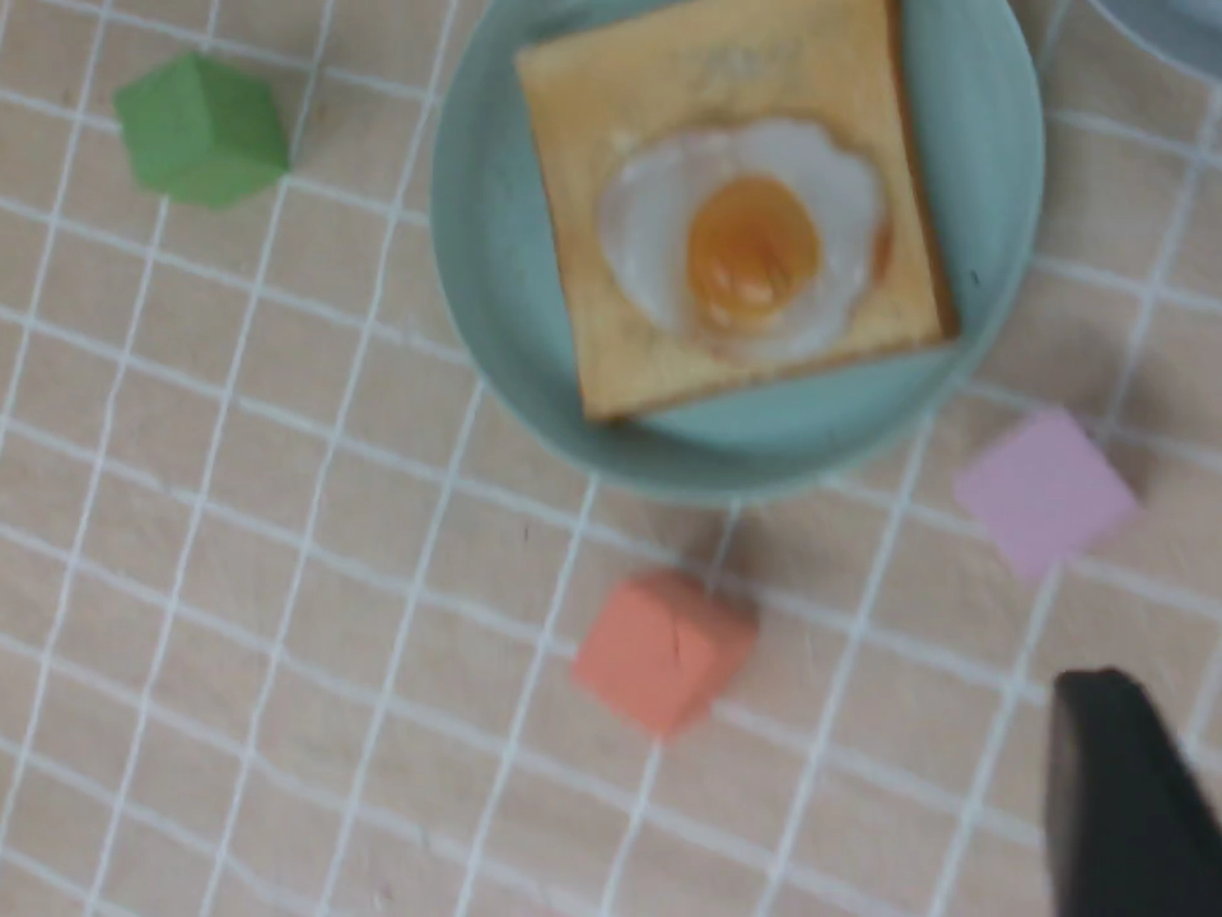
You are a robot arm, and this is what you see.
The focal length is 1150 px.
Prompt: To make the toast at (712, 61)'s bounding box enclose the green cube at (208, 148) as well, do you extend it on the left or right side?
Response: left

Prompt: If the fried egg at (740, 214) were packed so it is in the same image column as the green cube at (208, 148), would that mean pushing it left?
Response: yes

